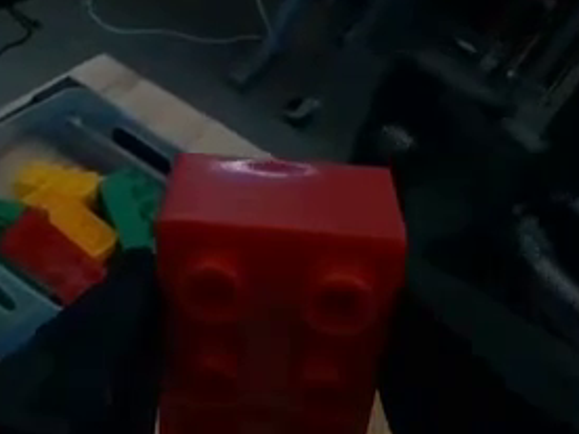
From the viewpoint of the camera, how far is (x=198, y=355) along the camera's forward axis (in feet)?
0.306

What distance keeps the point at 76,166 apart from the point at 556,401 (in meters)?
0.527

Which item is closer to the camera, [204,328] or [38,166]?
[204,328]

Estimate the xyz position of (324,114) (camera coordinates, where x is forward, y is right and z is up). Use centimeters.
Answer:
(282.7, 13.8, 42.7)

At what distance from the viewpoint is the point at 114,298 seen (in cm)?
8.3

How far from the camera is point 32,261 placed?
0.392m

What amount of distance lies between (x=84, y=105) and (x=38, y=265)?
19.0 centimetres

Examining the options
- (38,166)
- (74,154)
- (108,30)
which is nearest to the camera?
(38,166)

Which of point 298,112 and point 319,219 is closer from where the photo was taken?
point 319,219

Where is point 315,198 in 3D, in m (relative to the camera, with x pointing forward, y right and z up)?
(0.092, 0.003, 0.003)

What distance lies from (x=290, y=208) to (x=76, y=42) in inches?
98.77

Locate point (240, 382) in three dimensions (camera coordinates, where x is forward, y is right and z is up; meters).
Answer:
(0.096, -0.007, -0.023)

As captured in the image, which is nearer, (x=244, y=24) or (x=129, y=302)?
(x=129, y=302)

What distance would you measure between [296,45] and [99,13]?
40.58 inches

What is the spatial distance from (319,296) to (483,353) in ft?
0.070

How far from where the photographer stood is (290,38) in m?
3.184

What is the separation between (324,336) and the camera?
0.305ft

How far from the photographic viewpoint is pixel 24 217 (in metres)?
0.399

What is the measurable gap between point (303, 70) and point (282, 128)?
61.4 centimetres

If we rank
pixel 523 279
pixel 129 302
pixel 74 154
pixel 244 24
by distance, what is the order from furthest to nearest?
pixel 244 24
pixel 74 154
pixel 523 279
pixel 129 302

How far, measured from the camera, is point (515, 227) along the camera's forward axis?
0.177 meters

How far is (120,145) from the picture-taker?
53.9 centimetres

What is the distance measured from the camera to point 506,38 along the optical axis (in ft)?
10.882
